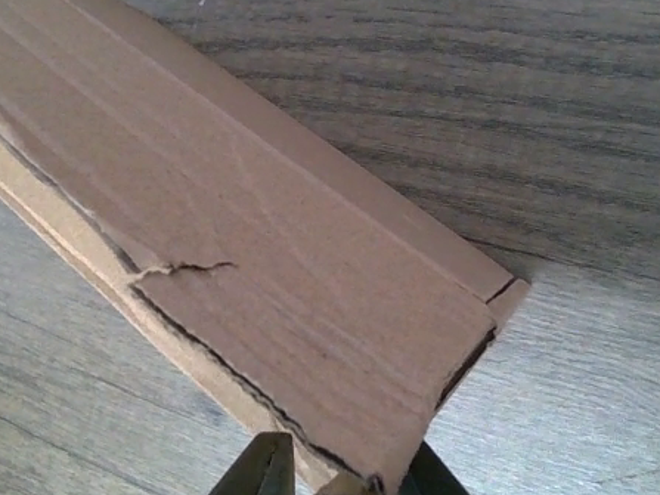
[request] quick check: point column 561, row 358 or point column 111, row 330 closer to cam?
[reply] Point column 561, row 358
[request] What's the difference between how far point column 152, row 460 is and how far point column 428, row 113 is from the camera (meters)? Round it.
[reply] Approximately 0.05m
[request] How far does the camera sit from point column 19, row 277 (meters)? Round it.
[reply] Approximately 0.27m
